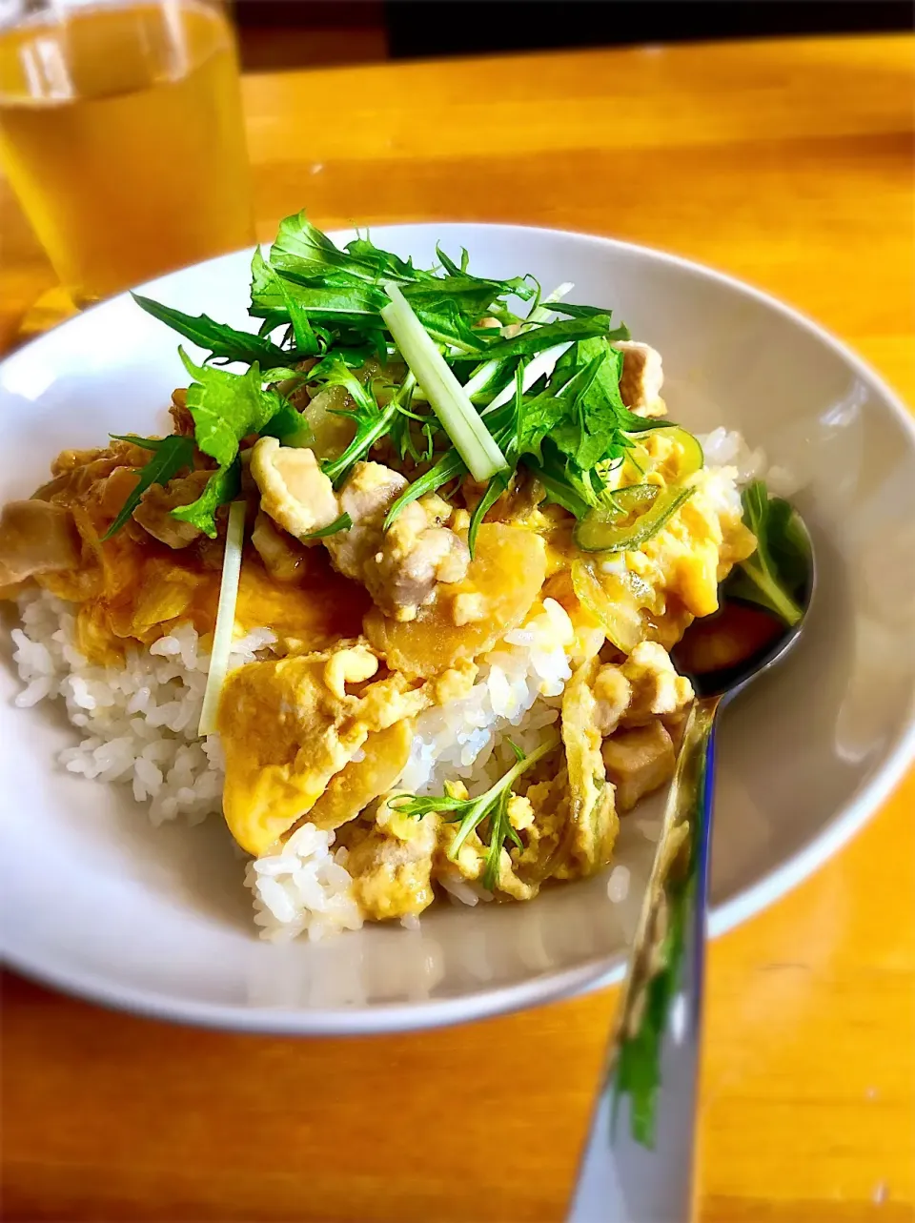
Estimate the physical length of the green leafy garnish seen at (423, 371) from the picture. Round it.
12 cm
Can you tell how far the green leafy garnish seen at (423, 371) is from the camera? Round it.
32 cm
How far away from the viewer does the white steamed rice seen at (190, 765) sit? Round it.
33 cm
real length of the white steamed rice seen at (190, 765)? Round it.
18 cm
